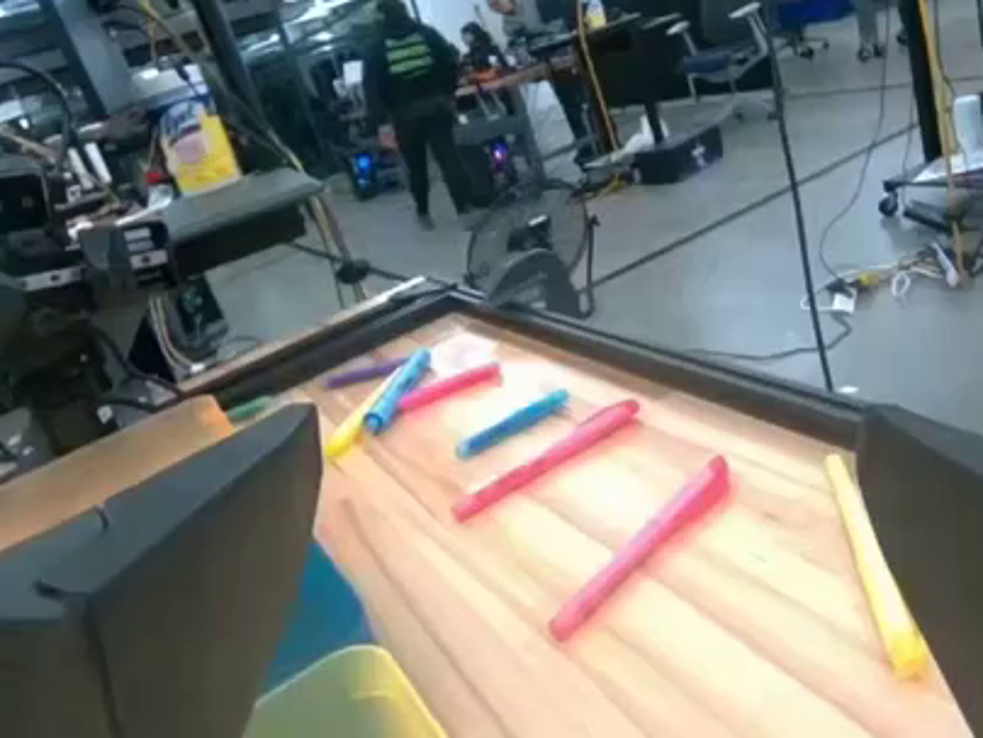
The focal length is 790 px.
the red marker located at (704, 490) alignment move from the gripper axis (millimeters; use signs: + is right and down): 84, 176
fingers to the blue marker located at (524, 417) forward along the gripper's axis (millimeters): 385
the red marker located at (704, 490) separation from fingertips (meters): 0.32
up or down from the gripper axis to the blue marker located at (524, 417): down
